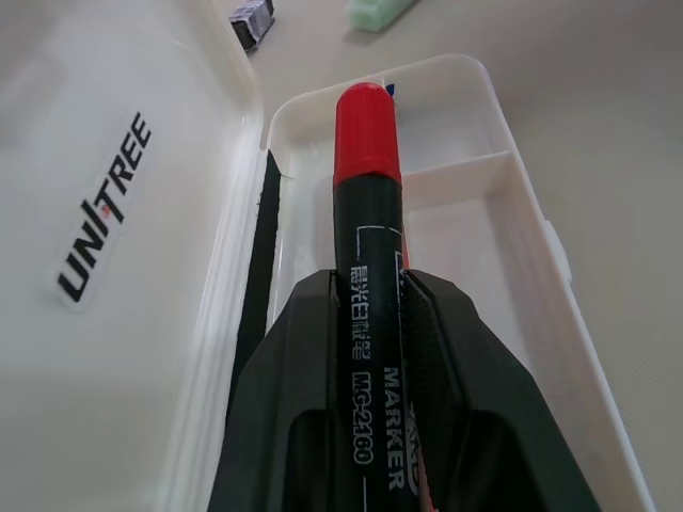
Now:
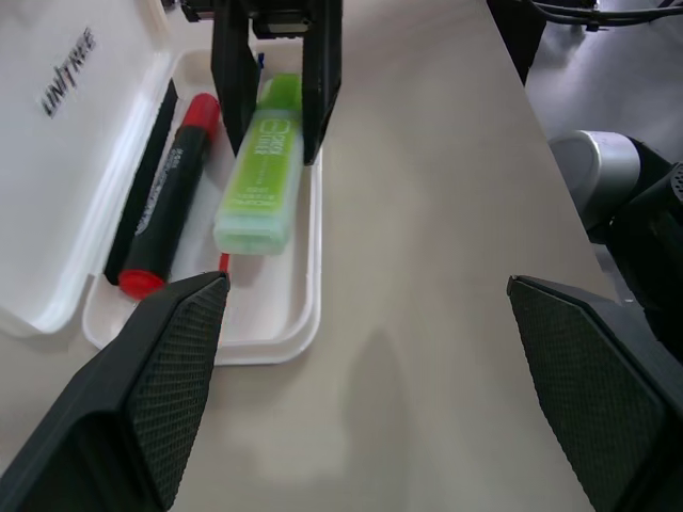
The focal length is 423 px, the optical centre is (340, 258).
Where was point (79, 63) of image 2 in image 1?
[127, 176]
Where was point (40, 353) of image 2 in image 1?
out of view
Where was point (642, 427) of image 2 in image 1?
on the gripper
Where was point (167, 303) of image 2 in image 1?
on the gripper
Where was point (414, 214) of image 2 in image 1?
out of view
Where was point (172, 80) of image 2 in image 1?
[270, 153]
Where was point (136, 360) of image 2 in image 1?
on the gripper
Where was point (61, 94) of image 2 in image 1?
[97, 246]
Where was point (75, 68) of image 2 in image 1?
[120, 188]
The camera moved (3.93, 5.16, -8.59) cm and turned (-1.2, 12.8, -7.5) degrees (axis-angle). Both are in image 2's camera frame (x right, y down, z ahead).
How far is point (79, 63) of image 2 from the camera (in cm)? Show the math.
In image 1: (127, 176)
Lens distortion: small
Corrected for the turn = (127, 176) rotated by (1.2, -12.8, 7.5) degrees = (6, 115)
Shift in x = 6 − 79 = -73 px
Pixels from centre = 6 − 340 = -334 px
Depth = (focal length × move right − pixels from centre × move ahead) / shift = (423 × 3.93 − (-334) × (-8.59)) / (-73) = (1662.39 − 2869.06) / (-73) = -1206.67 / (-73) = 16.5 cm
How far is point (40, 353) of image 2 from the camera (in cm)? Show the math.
In image 1: out of view, so can't triangulate
Estimated depth ≈ 15.4 cm
